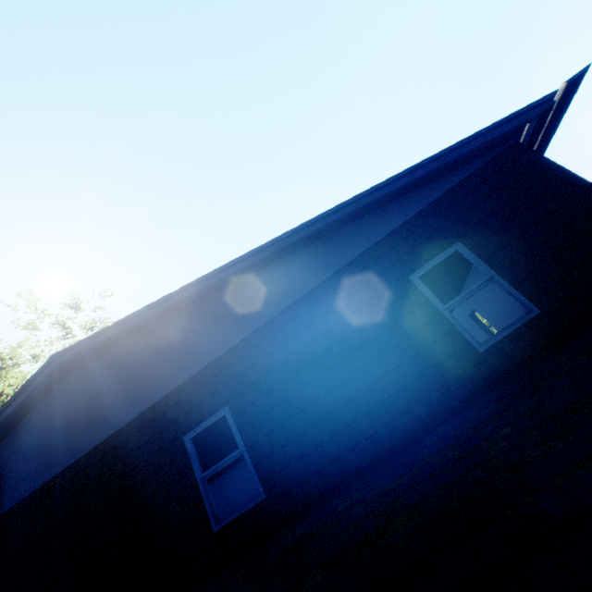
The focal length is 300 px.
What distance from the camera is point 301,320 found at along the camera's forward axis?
18.2ft

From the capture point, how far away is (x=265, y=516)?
4.58m

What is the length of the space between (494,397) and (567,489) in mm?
2269

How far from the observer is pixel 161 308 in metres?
6.11

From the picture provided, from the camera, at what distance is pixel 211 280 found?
5.93m

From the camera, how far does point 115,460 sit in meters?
5.81

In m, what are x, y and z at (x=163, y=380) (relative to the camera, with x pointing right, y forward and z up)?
(-2.73, 6.10, -1.74)

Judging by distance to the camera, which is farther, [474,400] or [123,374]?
[123,374]

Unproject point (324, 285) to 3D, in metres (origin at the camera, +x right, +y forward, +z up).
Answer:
(0.54, 5.64, 0.20)

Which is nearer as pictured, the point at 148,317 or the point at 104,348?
the point at 148,317

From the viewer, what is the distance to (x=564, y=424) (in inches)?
96.1

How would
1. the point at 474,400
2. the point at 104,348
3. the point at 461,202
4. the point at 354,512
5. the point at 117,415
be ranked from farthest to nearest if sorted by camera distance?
the point at 104,348 → the point at 117,415 → the point at 461,202 → the point at 474,400 → the point at 354,512

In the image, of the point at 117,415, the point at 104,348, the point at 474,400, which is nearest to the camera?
the point at 474,400

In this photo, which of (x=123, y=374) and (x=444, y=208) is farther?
(x=123, y=374)

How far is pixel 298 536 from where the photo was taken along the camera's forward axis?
3.80 m

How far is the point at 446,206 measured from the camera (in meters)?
5.38

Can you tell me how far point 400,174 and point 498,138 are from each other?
1.68m

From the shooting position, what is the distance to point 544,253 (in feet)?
15.0

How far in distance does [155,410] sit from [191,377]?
3.19ft

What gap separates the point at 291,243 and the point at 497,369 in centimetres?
387

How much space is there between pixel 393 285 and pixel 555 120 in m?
4.16

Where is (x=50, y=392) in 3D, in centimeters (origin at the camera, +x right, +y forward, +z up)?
(-585, 705, -230)

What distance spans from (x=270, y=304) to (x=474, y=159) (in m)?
4.69
